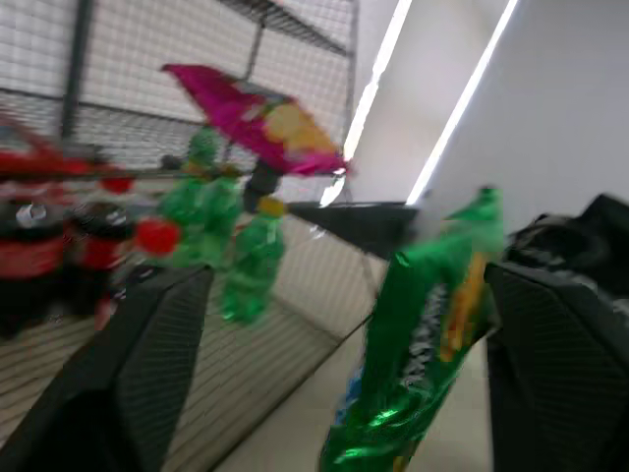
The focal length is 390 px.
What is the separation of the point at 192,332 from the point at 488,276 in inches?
2.98

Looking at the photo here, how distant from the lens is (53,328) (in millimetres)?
322

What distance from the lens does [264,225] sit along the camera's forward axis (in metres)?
0.413

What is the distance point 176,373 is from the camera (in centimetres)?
7.8

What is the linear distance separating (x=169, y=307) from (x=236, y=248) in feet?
1.230

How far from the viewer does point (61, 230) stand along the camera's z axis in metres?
0.295

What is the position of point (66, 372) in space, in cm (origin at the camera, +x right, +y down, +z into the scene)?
(-3.8, 2.1, 5.9)

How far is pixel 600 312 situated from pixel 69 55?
100.0 centimetres

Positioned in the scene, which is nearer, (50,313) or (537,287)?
(537,287)

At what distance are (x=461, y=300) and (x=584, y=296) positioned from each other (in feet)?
0.176

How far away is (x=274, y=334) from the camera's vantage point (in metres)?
0.485

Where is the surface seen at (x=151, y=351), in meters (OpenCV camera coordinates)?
(-0.028, 0.020, 0.067)

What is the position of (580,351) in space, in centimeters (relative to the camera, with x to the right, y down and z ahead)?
(4.5, 2.0, 6.5)

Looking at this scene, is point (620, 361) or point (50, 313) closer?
point (620, 361)

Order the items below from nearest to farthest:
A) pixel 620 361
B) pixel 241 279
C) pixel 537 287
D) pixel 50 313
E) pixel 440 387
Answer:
pixel 620 361 → pixel 537 287 → pixel 440 387 → pixel 50 313 → pixel 241 279

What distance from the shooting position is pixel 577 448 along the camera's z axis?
0.215 feet

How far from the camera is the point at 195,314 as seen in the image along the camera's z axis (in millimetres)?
89

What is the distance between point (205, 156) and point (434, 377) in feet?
1.282

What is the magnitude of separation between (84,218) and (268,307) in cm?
28.4

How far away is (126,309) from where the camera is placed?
0.227 ft

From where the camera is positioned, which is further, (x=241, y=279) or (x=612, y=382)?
(x=241, y=279)

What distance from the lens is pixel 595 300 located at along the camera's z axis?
7.0cm

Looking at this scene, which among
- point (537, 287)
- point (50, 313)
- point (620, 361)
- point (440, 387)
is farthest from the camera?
point (50, 313)
